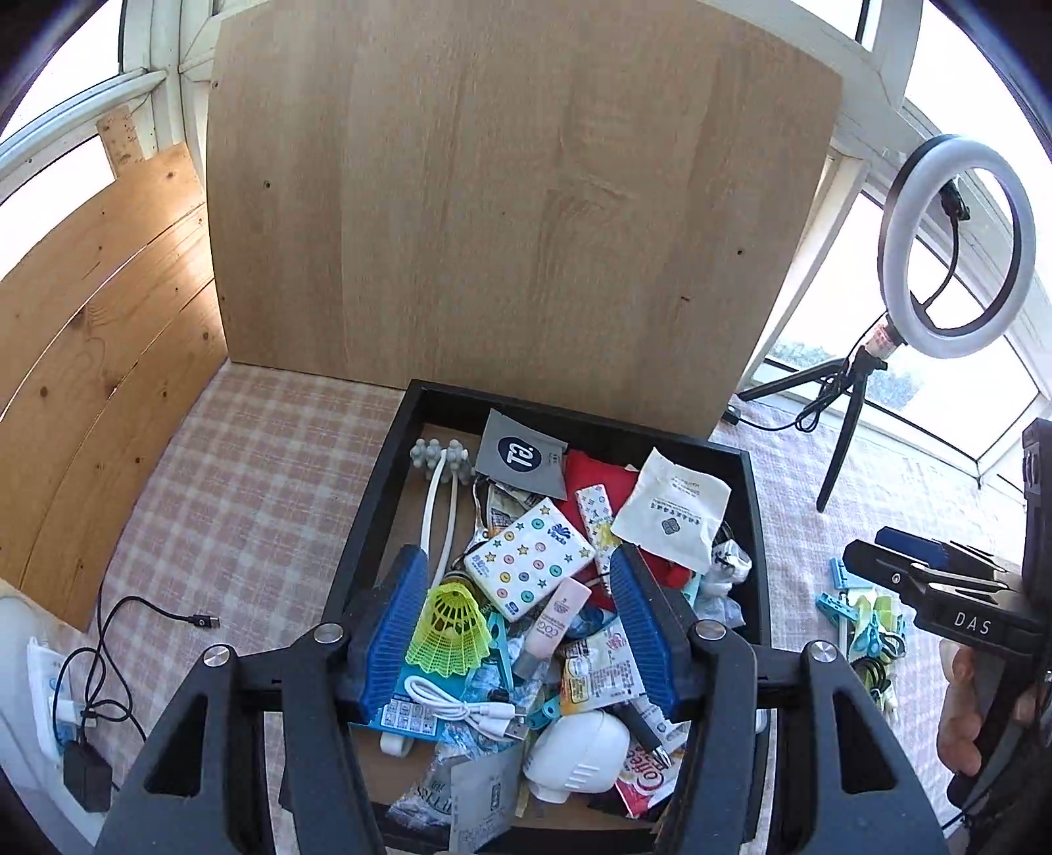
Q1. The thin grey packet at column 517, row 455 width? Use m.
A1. 0.068

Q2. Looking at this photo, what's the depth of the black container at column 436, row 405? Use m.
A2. 0.345

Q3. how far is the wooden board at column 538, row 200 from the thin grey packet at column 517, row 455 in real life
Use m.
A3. 0.200

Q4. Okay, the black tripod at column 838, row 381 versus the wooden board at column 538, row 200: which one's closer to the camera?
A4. wooden board

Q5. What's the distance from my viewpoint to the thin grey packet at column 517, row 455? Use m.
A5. 0.321

